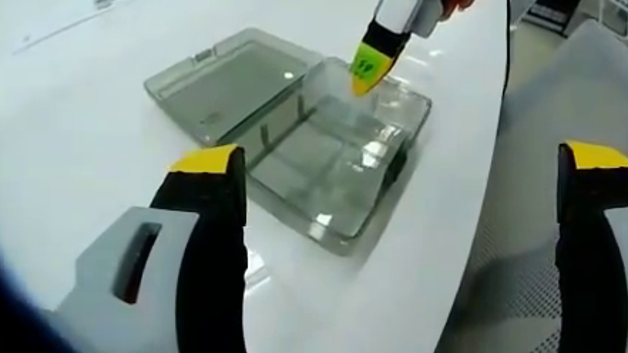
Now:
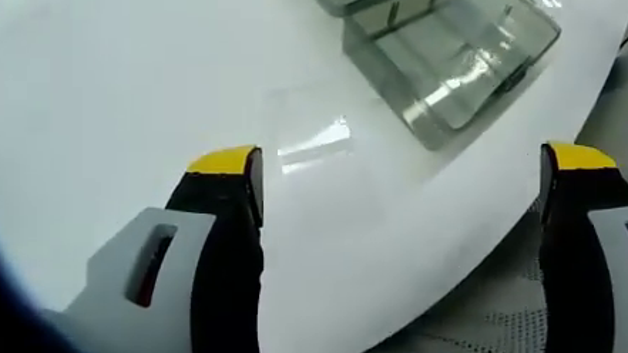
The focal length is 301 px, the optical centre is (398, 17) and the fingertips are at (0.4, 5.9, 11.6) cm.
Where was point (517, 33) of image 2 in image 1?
[391, 116]
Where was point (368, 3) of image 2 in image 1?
[238, 132]
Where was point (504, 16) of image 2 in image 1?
[374, 103]
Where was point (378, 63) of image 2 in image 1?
[261, 193]
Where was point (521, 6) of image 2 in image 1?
[387, 89]
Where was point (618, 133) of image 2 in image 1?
[524, 176]
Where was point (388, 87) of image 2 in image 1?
[281, 211]
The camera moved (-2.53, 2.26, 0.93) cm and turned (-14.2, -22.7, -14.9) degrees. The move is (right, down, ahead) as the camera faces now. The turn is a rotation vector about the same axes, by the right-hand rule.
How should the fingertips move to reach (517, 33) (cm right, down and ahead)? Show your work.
Same point in image 1: (391, 116)
Lens distortion: too large to triangulate
Estimated depth ≈ 28.6 cm
Right of the camera ≈ 12.0 cm
Down from the camera ≈ 1.6 cm
Offset = (right, down, depth) - fingertips = (12.0, 1.6, 28.6) - (0.4, 5.9, 11.6) = (11.6, -4.3, 17.0) cm
Between the fingers? no
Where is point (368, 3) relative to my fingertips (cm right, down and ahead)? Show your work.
Same point in image 1: (238, 132)
Lens distortion: too large to triangulate
Estimated depth ≈ 23.4 cm
Right of the camera = (x - centre x) · depth / focal length = (368 - 398) · 23.4 / 301 = -2.3 cm
Down from the camera = (y - centre y) · depth / focal length = (3 - 17) · 23.4 / 301 = -1.1 cm
Offset = (right, down, depth) - fingertips = (-2.3, -1.1, 23.4) - (0.4, 5.9, 11.6) = (-2.7, -7.0, 11.8) cm
Between the fingers? no
